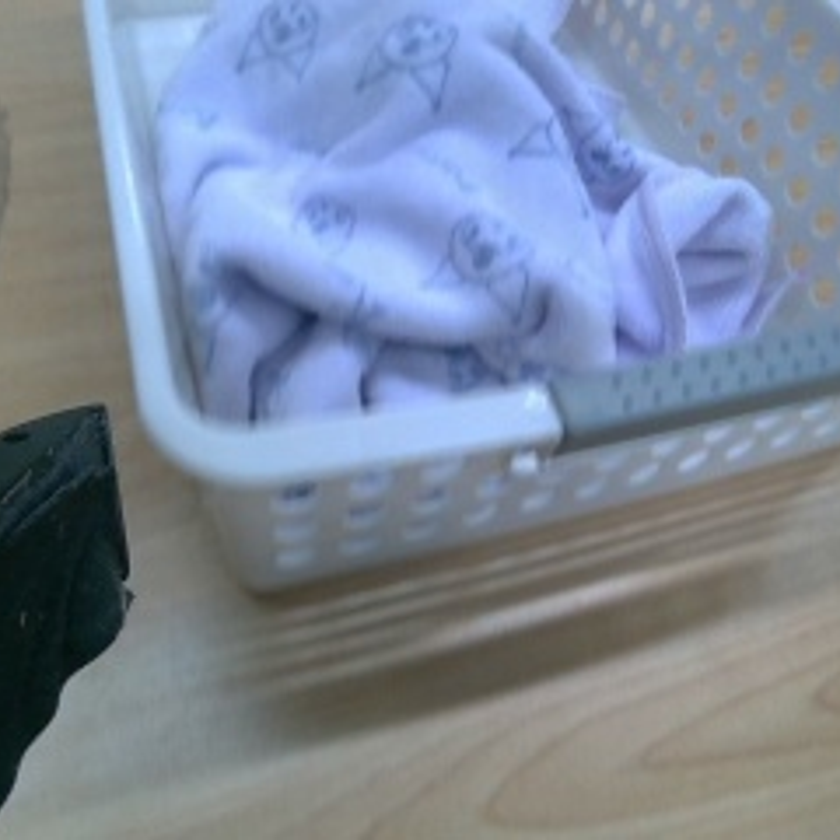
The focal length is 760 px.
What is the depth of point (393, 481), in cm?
15.2
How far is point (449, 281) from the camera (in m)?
0.178
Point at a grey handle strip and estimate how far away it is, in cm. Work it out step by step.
Pixel: (736, 376)
Edge pixels: (732, 344), (745, 409)
Apparent size = sqrt((745 - 732)**2 + (409 - 344)**2) = 66 px
Real size ~ 1.2 cm
Distance = focal length * real size / apparent size = 760 * 1.2 / 66 = 13.8 cm
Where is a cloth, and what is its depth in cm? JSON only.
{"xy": [449, 211], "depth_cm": 18.5}
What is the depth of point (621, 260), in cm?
21.6
